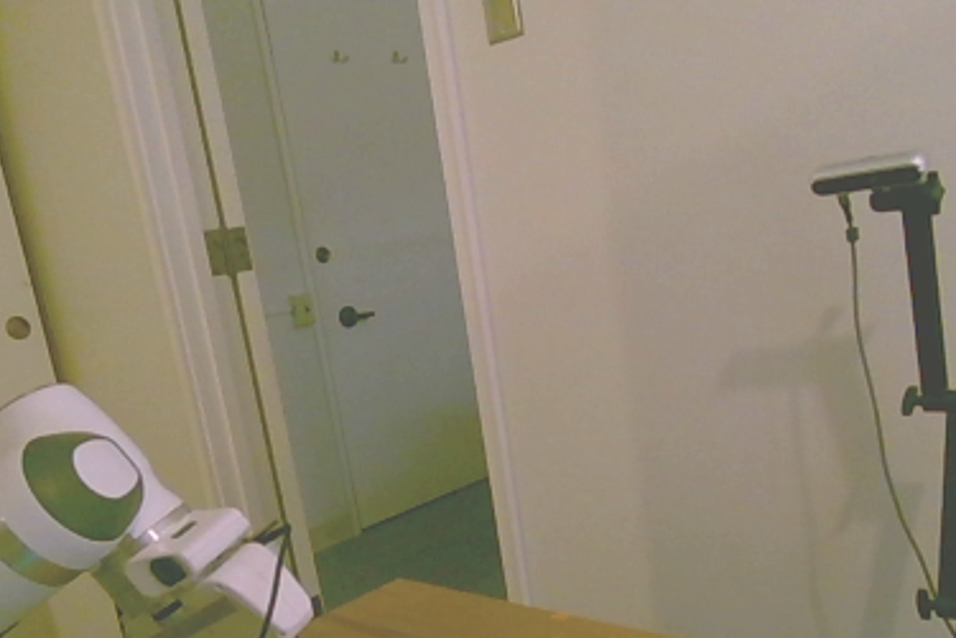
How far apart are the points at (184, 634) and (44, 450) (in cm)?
20.4
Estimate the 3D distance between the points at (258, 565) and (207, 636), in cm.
9.0
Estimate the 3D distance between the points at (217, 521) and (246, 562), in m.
0.04
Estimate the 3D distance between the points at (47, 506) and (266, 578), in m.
0.16
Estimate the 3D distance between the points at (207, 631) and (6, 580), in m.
0.16
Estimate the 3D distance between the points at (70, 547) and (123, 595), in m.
0.11
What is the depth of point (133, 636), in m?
0.84
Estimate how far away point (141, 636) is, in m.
0.83
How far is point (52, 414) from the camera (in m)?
0.73
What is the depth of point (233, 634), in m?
0.77
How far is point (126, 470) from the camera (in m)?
0.71
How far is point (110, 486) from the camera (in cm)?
68.6
